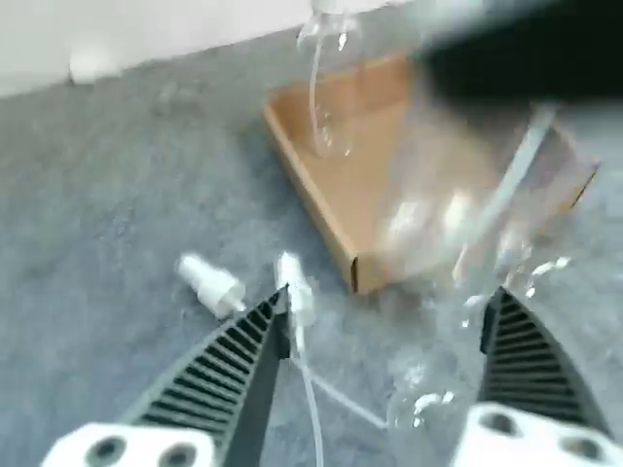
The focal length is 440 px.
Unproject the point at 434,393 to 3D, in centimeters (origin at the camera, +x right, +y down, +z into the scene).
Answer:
(6.2, 8.0, 22.1)

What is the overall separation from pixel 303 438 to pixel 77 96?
346 millimetres

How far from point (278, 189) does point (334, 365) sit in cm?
13.0

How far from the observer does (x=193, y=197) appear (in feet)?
1.02

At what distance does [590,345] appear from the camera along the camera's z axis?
8.97 inches

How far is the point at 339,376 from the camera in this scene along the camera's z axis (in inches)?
9.04

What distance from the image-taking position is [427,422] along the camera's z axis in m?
0.21

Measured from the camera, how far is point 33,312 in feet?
0.88

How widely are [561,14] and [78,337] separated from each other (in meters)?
0.27

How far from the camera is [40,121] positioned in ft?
1.23

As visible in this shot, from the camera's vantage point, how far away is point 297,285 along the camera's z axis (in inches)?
10.13

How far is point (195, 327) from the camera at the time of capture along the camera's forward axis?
0.828 feet

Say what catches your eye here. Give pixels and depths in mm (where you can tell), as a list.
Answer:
- brown cardboard box [360,175]: 307 mm
- clear plastic bottle [418,395]

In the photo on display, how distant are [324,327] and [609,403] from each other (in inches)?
5.64

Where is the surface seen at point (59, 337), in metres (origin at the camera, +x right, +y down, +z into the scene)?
(-0.146, 0.061, 0.256)

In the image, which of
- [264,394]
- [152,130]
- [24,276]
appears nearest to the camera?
[264,394]

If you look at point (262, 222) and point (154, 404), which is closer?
point (154, 404)

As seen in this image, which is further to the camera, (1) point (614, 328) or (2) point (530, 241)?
(2) point (530, 241)
